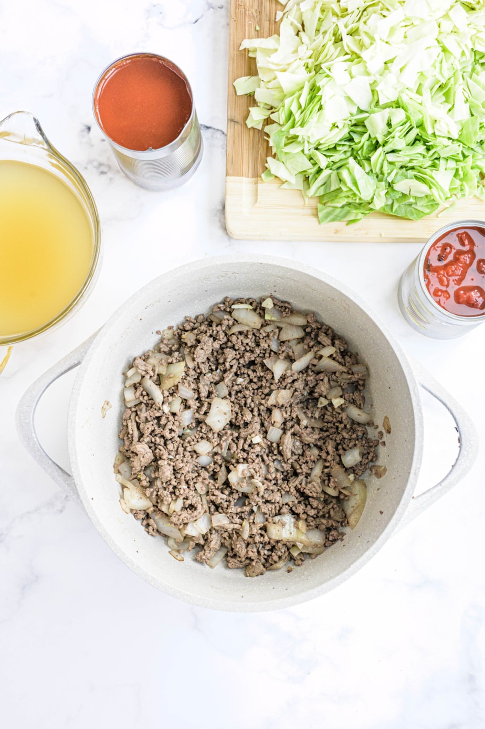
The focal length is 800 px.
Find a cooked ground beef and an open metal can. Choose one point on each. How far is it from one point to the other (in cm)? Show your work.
Cooked ground beef: pixel (239, 455), depth ≈ 63.5 cm
Open metal can: pixel (164, 157), depth ≈ 61.6 cm
Gap in the image plane ≈ 23.9 cm
Depth gap = 63.5 - 61.6 = 1.9 cm
Straight-line distance = √(gap in the image plane² + depth gap²) = √(23.9² + 1.9²) = 24.0 cm
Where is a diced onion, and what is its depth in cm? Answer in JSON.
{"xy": [355, 502], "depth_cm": 62.9}
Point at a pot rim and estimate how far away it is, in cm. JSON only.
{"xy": [303, 592], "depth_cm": 55.3}
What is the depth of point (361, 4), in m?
0.621
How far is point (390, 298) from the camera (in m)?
0.683
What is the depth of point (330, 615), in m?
0.673
